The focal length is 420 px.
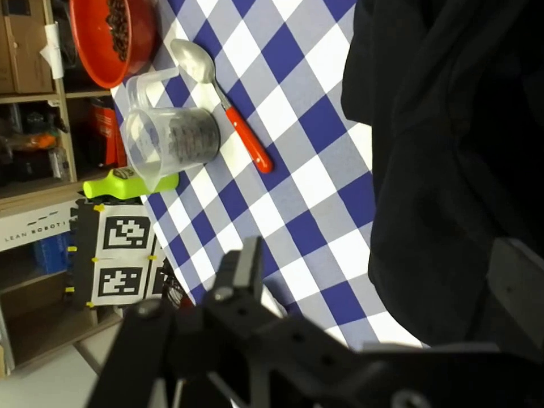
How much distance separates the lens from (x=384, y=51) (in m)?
0.23

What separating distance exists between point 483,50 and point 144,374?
0.630ft

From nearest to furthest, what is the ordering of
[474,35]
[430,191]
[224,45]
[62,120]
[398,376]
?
[398,376], [474,35], [430,191], [224,45], [62,120]

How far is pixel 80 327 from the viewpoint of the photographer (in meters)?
1.86

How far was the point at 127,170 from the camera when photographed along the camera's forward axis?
22.11 inches

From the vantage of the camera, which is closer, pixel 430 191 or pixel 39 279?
pixel 430 191

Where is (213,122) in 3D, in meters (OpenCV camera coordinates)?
(-0.069, -0.097, 0.495)

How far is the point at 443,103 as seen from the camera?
0.20 meters

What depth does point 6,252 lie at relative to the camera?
5.462ft

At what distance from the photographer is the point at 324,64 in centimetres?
36.6

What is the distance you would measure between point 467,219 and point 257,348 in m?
0.16

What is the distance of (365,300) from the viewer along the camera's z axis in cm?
39.9

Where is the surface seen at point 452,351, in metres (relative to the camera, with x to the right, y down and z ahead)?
(0.043, 0.035, 0.096)

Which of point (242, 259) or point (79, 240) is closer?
point (242, 259)

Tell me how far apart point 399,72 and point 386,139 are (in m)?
0.05

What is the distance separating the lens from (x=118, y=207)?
161.9cm

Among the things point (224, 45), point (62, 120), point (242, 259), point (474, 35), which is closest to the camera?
point (242, 259)

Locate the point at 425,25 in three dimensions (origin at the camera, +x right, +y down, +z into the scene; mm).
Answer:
(80, -94, 213)

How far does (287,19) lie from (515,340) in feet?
1.05

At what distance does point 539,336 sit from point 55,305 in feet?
7.07

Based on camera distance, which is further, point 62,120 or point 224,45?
point 62,120

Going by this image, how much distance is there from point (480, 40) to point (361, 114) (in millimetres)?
133

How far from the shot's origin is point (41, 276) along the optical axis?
1690 mm
